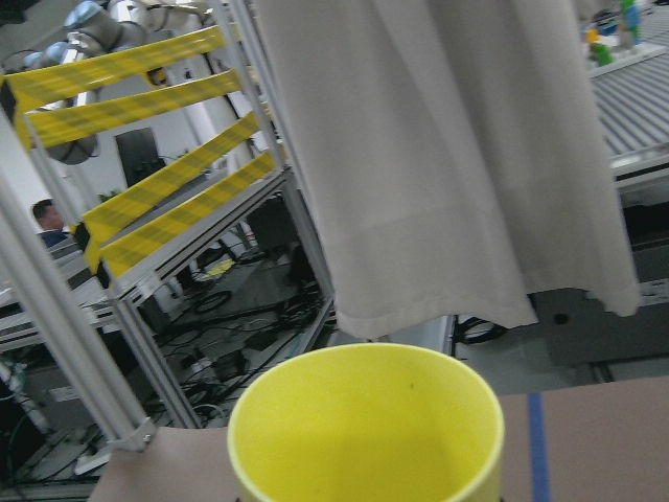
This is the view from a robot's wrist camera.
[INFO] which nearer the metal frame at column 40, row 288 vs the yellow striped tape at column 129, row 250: The metal frame
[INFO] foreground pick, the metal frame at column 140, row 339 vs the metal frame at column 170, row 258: The metal frame at column 140, row 339
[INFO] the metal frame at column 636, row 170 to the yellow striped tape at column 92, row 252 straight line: 122.7 cm
